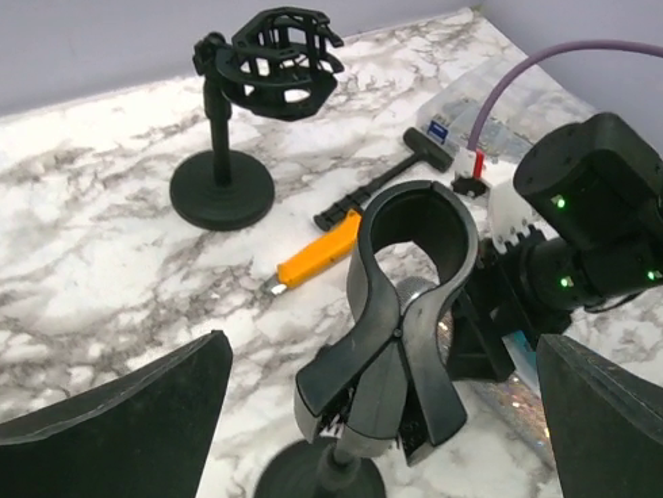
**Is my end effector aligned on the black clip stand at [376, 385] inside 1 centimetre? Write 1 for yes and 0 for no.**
0

